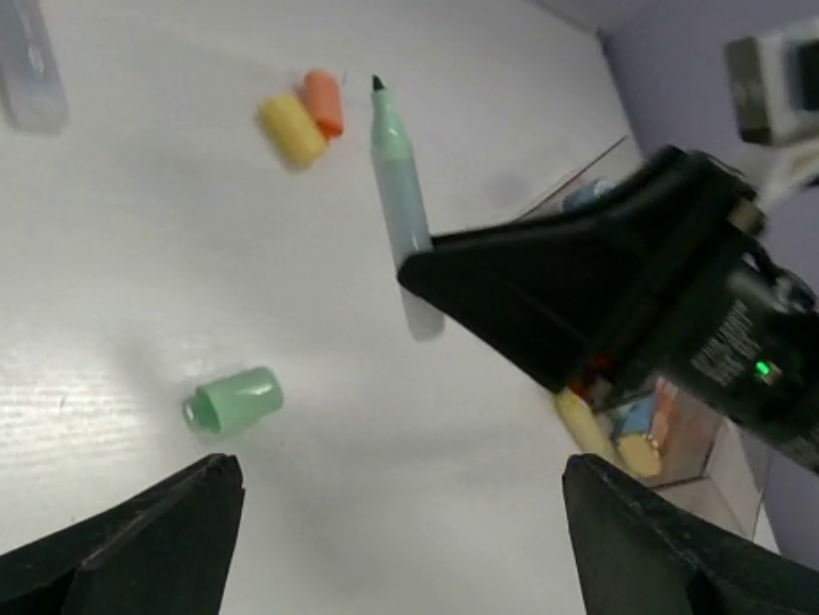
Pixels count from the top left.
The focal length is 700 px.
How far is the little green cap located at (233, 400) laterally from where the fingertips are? 3.3 in left
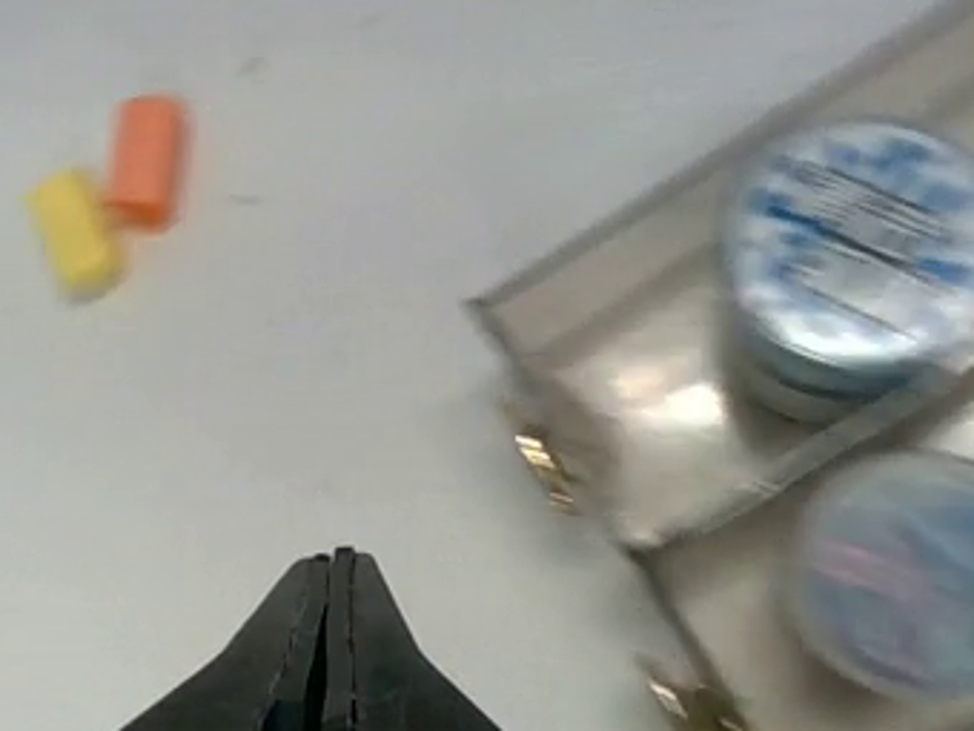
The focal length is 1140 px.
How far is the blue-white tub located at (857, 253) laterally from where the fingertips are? 4.6 in right
